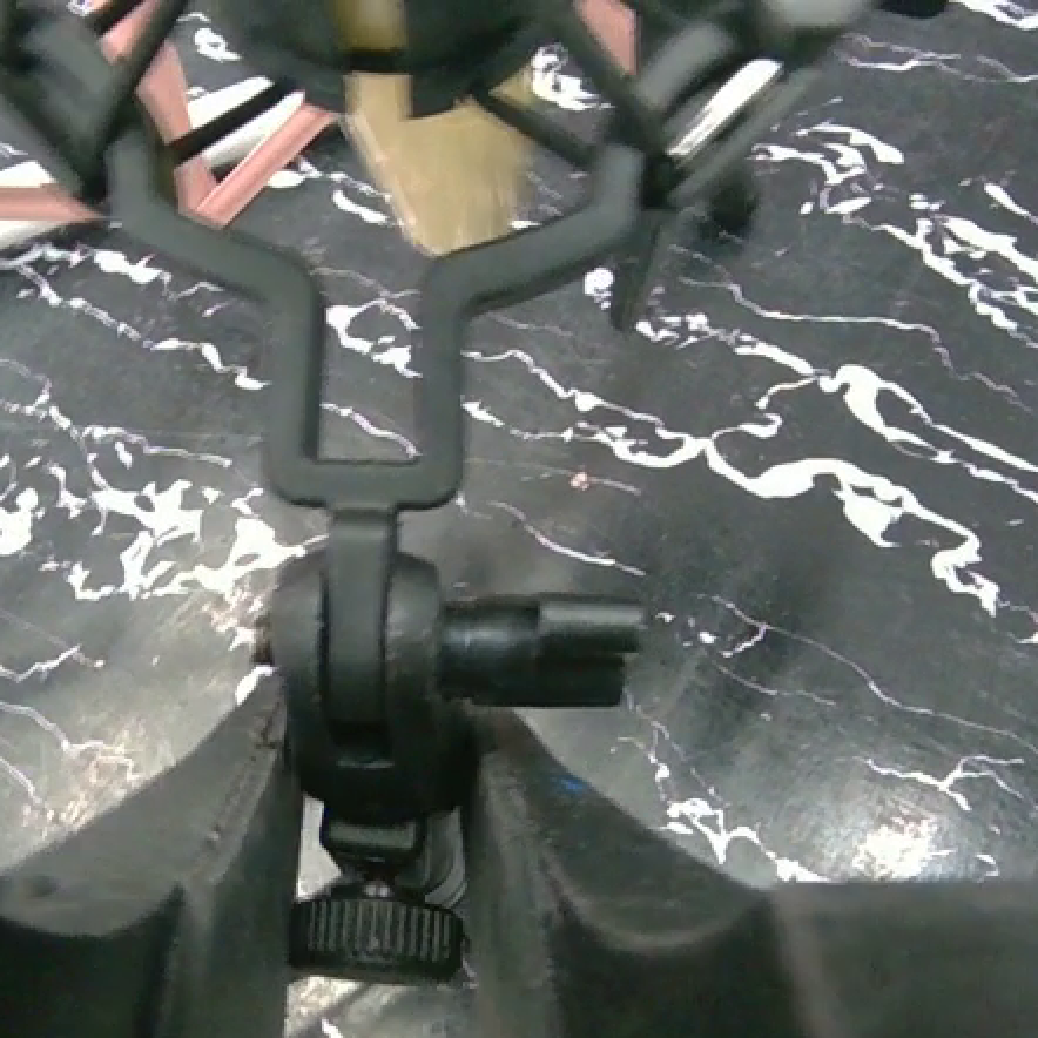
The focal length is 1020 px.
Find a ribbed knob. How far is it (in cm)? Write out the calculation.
Pixel: (367, 933)
Edge pixels: (378, 884), (378, 980)
Span in the image = 980 - 884 = 96 px
Real span: about 1.1 cm
Depth = focal length * real span / span in the image = 1020 * 1.1 / 96 = 11.7 cm
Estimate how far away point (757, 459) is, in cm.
33.2
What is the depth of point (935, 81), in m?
0.409
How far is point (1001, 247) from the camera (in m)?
0.366
